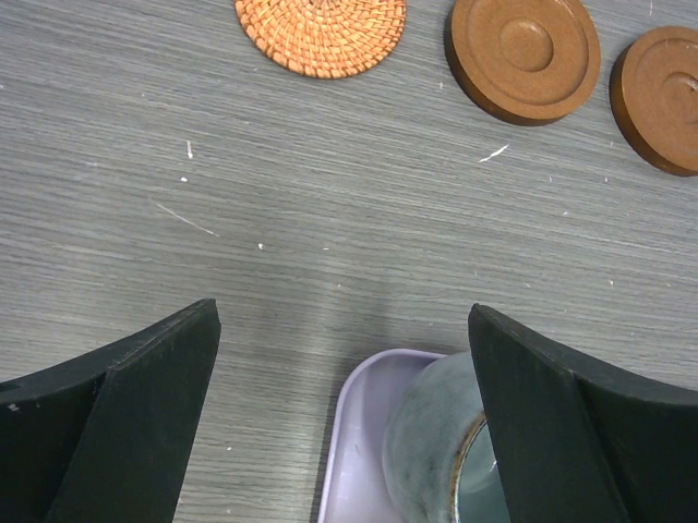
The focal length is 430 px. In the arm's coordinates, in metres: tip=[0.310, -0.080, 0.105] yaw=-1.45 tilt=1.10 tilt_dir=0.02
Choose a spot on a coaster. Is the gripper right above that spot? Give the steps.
Coaster: at (321, 38)
Spot straight below the gripper: (310, 326)
Gap right in the image ≈ -0.001 m
Gap up in the image ≈ 0.171 m
Image right, in the arm's axes = (cos(yaw), sin(yaw)) = (cos(-1.45), sin(-1.45)) = (0.121, -0.993)
Image up, in the arm's axes = (-sin(yaw), cos(yaw)) = (0.993, 0.121)
Move = gap right × image right + gap up × image up = -0.001 × (0.121, -0.993) + 0.171 × (0.993, 0.121) = (0.170, 0.022) m
New position = tip + move = (0.310, -0.080) + (0.170, 0.022) = (0.480, -0.058) m
Length of the move = √(0.170² + 0.022²) = 0.171 m
Lined up (within 0.02 m)? 0.171 ≥ 0.02, so no
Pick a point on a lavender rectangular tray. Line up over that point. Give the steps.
Lavender rectangular tray: at (354, 493)
Spot straight below the gripper: (310, 326)
Gap right in the image ≈ 0.026 m
Gap up in the image ≈ -0.087 m
Image right, in the arm's axes = (cos(yaw), sin(yaw)) = (cos(-1.45), sin(-1.45)) = (0.121, -0.993)
Image up, in the arm's axes = (-sin(yaw), cos(yaw)) = (0.993, 0.121)
Move = gap right × image right + gap up × image up = 0.026 × (0.121, -0.993) + (-0.087) × (0.993, 0.121) = (-0.083, -0.036) m
New position = tip + move = (0.310, -0.080) + (-0.083, -0.036) = (0.227, -0.116) m
Length of the move = √((-0.083)² + (-0.036)²) = 0.090 m
Already lined up (within 0.02 m)? 0.090 ≥ 0.02, so no
